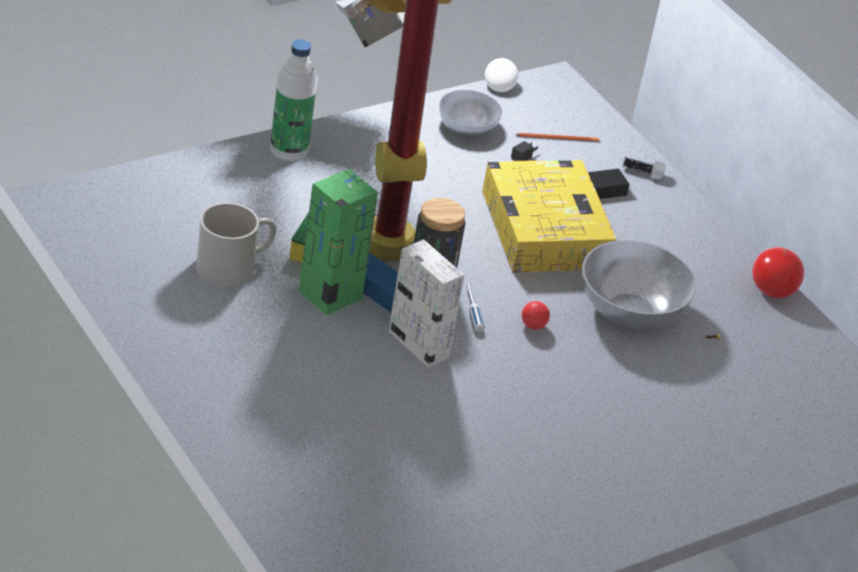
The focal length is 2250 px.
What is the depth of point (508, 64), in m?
3.812
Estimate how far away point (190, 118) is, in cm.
508.3
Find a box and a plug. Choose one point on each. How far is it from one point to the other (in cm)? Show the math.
Box: at (545, 214), depth ≈ 349.1 cm
Plug: at (523, 151), depth ≈ 367.4 cm
Offset across the image ≈ 11.1 cm
Depth offset = 367.4 - 349.1 = 18.3 cm
Straight-line distance = √(offset across the image² + depth offset²) = √(11.1² + 18.3²) = 21.4 cm
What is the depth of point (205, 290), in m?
3.332
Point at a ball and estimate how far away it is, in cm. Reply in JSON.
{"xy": [535, 315], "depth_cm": 333.8}
